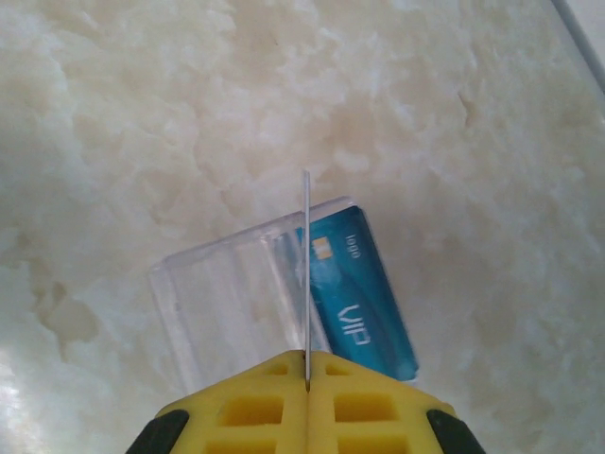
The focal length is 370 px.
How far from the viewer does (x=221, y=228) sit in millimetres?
240

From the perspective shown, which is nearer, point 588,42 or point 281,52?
point 281,52

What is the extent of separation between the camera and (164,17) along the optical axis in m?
0.25

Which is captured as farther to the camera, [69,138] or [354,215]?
[69,138]

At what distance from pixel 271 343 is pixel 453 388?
5.10 inches

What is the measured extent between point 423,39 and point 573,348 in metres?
0.26

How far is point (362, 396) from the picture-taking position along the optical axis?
7.1 centimetres

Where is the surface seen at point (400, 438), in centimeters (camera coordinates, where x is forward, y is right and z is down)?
(5.8, 1.5, 3.2)

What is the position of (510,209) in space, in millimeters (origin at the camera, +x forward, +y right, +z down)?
(280, 158, -16)

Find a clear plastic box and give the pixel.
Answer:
(233, 293)

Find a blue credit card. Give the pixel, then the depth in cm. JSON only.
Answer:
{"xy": [357, 298], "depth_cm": 19.1}

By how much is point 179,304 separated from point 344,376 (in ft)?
0.58

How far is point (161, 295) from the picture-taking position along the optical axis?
22.8cm

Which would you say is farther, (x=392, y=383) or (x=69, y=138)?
(x=69, y=138)

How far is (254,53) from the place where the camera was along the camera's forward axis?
260 millimetres

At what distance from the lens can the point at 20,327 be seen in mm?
211

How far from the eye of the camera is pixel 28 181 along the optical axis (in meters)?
0.22

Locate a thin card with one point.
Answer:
[305, 274]

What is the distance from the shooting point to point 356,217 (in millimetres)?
188

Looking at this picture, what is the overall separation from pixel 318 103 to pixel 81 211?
17.0 cm
